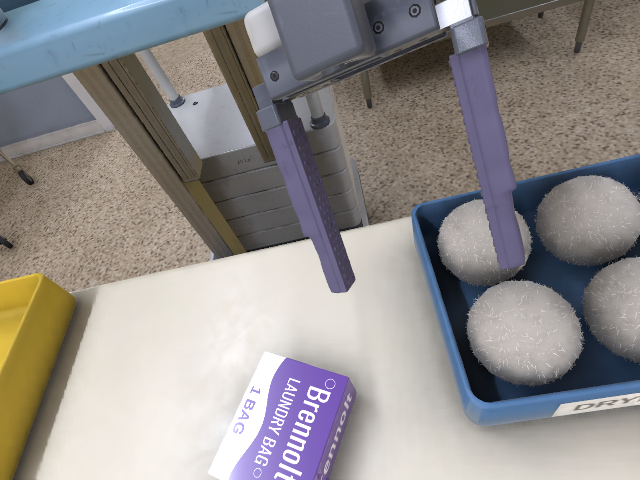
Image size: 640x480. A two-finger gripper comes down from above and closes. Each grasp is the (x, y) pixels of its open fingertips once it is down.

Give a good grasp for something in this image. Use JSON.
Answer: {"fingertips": [[451, 311], [602, 366]]}

